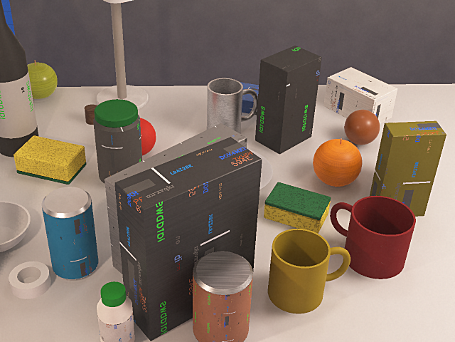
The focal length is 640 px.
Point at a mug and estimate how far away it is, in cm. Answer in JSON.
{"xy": [371, 245], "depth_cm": 90.0}
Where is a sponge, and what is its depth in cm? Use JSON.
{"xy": [50, 159], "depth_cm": 107.9}
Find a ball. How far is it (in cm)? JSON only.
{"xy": [362, 127], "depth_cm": 118.0}
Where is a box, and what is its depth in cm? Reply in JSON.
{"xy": [287, 98], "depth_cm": 112.4}
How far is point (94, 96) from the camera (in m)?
1.342
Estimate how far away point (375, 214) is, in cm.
97.5
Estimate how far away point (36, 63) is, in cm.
130.0
